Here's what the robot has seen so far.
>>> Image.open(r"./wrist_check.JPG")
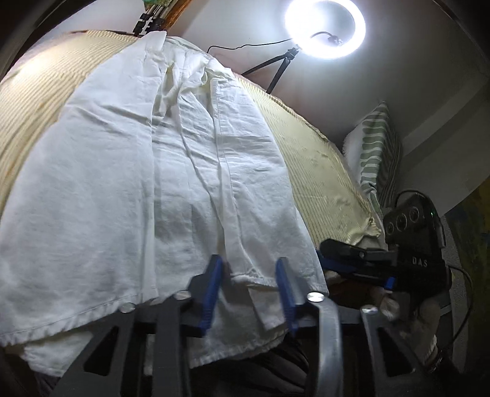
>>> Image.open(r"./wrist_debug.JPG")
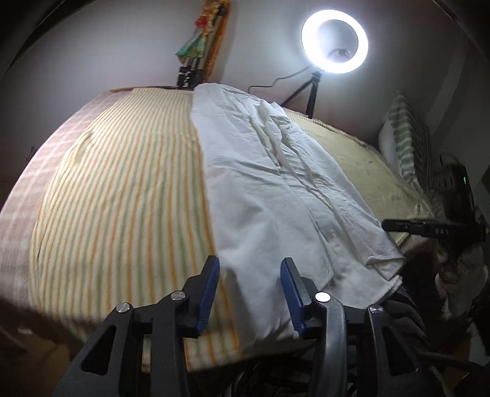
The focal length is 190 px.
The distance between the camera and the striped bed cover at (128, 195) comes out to 16 cm.
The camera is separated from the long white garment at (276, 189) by 20 cm.
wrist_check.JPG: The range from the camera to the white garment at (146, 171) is 12 cm.
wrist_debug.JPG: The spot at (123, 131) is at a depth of 23 cm.
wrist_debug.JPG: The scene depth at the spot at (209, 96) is 36 cm.
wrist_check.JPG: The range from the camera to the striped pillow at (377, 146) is 70 cm.
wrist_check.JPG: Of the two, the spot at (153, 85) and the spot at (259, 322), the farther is the spot at (153, 85).
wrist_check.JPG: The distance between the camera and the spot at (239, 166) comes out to 18 cm.
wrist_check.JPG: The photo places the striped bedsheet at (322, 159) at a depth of 46 cm.
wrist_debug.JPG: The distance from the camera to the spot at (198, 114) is 31 cm.
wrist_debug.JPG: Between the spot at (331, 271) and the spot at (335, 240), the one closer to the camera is the spot at (331, 271).
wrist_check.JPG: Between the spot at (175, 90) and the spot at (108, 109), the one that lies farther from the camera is the spot at (175, 90).
